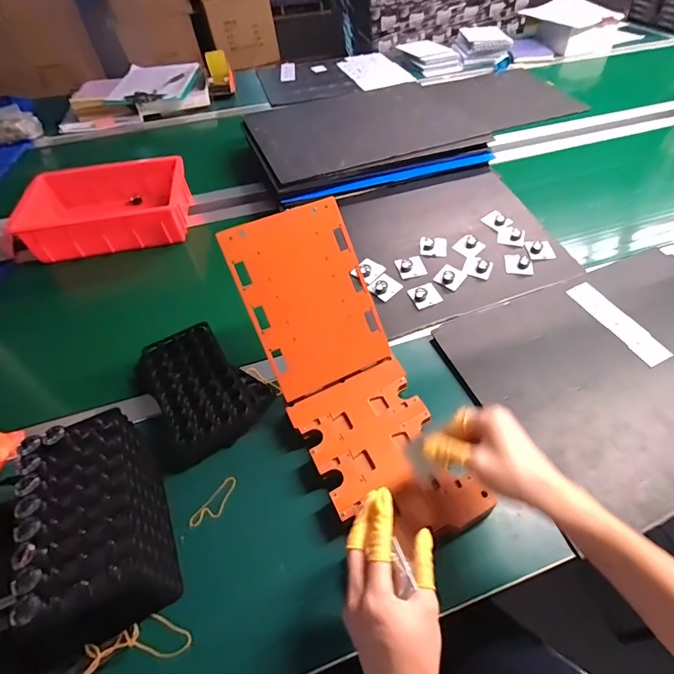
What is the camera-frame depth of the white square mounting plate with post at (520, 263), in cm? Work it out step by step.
Opposite edges: (504, 264), (532, 264)
True size parallel to the image plane ≈ 5.3 cm
Apparent size = 532 − 504 = 28 px
Focal length ≈ 420 px
Depth = focal length × true size / apparent size = 420 × 5.3 / 28 = 79.5 cm
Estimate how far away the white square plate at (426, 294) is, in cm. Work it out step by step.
Opposite edges: (412, 301), (438, 291)
True size parallel to the image plane ≈ 4.9 cm
Apparent size = √((438 − 412)² + (301 − 291)²) = 28 px
Depth = focal length × true size / apparent size = 420 × 4.9 / 28 = 73.5 cm
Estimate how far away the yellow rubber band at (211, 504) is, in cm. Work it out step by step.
Opposite edges: (236, 479), (190, 529)
True size parallel to the image plane ≈ 8.5 cm
Apparent size = √((236 − 190)² + (529 − 479)²) = 68 px
Depth = focal length × true size / apparent size = 420 × 8.5 / 68 = 52.5 cm
